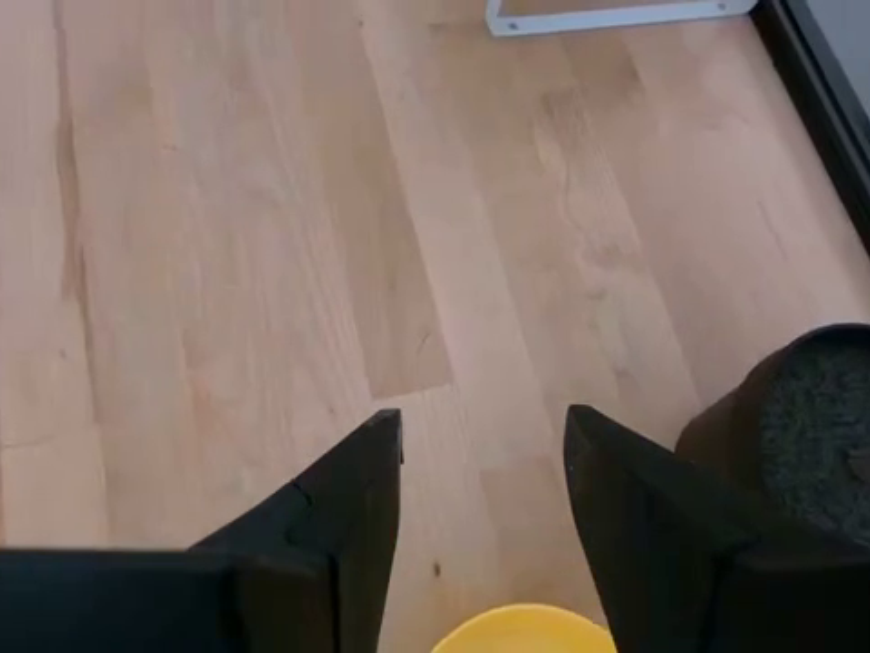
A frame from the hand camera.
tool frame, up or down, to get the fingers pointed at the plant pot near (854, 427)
down
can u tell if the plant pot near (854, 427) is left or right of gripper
right
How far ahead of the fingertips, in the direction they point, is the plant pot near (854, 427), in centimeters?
13.1 centimeters
